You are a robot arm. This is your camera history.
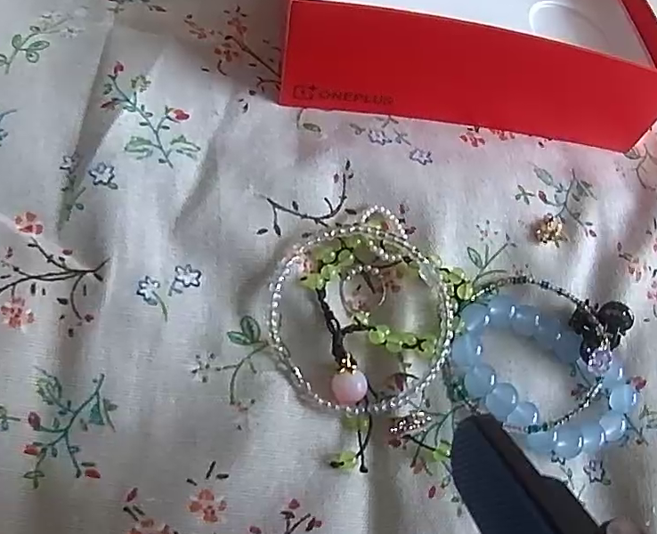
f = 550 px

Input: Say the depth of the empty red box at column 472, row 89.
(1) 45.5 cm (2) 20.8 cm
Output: 2
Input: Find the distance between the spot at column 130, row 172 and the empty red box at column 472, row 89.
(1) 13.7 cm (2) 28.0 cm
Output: 1
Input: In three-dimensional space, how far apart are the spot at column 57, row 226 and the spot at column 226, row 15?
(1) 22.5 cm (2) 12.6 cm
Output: 2
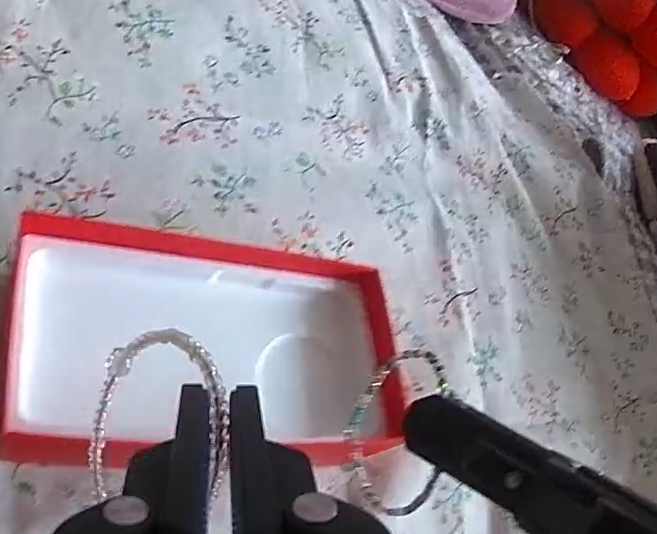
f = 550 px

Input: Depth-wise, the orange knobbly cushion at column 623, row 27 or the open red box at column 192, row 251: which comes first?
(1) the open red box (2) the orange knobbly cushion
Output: 1
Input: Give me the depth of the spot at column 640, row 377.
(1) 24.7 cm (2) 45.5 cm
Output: 2
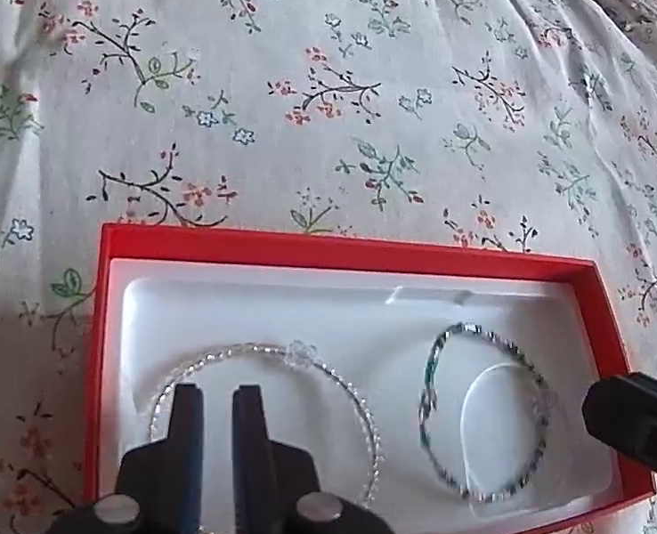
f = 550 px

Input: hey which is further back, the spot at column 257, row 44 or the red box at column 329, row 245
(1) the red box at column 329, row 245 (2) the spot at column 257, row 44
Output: 2
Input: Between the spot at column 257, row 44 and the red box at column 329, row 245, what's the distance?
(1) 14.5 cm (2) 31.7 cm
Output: 1
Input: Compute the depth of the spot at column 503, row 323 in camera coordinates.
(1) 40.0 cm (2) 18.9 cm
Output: 2
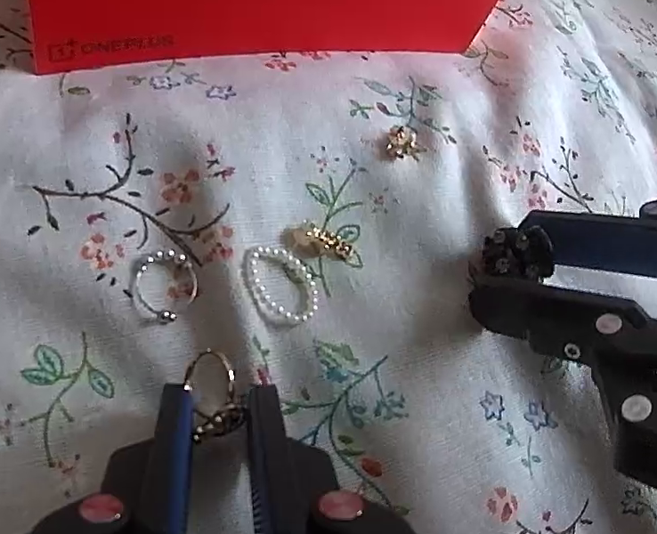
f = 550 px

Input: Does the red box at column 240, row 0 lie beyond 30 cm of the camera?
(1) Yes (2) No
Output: 2
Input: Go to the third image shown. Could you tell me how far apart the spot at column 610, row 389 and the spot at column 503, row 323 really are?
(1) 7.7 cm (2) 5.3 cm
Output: 2
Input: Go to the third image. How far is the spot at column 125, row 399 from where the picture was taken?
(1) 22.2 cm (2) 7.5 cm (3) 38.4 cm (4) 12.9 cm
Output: 4
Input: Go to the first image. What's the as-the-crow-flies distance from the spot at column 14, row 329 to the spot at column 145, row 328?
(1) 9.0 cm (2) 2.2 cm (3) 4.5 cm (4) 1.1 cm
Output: 3
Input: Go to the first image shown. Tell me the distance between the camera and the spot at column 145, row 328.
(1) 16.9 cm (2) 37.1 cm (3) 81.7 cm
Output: 1
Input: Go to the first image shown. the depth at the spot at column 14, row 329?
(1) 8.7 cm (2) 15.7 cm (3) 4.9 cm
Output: 2
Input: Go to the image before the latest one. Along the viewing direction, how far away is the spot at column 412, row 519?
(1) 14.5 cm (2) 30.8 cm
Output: 1
